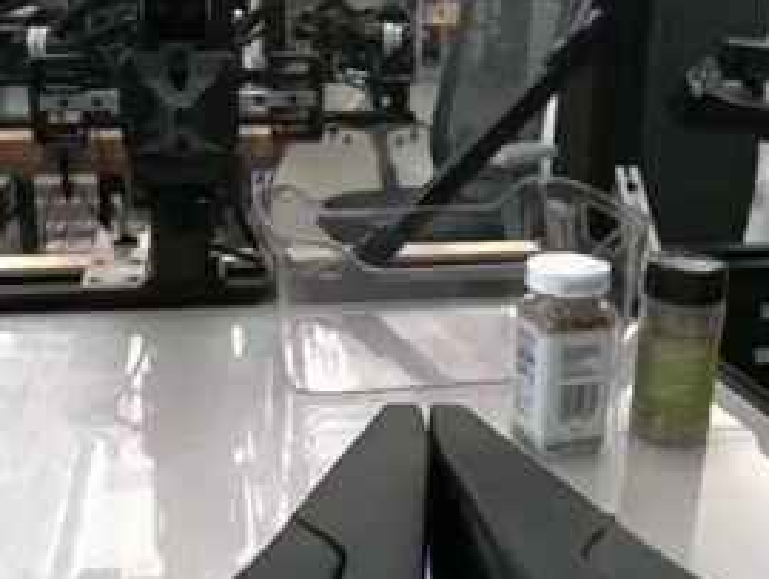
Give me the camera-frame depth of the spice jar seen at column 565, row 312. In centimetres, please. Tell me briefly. Approximately 50.5 cm.
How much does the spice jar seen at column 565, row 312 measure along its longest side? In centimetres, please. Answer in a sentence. I make the spice jar seen at column 565, row 312 about 11.5 cm.
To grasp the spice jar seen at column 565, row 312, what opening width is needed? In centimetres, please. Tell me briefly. Just about 5.2 cm.
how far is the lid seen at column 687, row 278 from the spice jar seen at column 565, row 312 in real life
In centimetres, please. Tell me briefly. Close to 7.6 cm.
